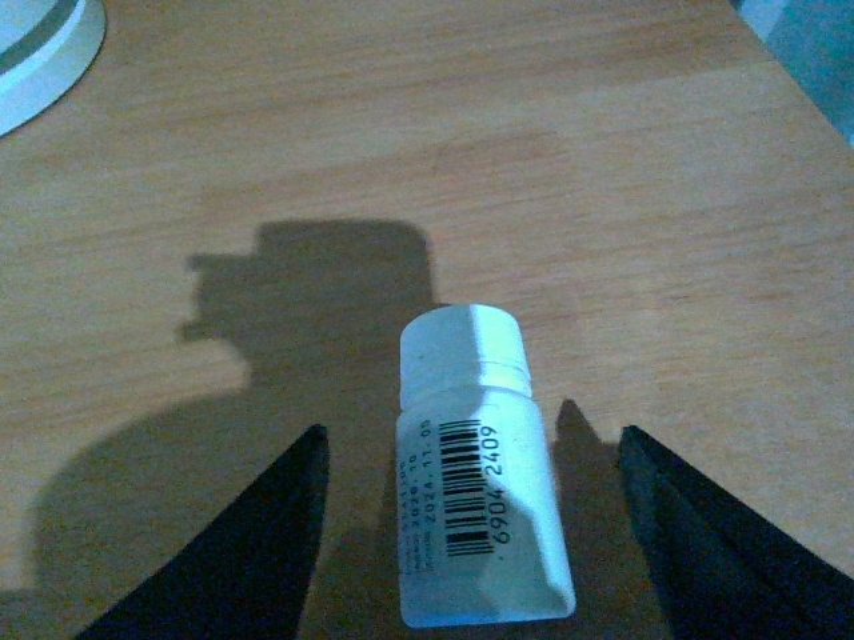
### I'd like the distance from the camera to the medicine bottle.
9 cm.

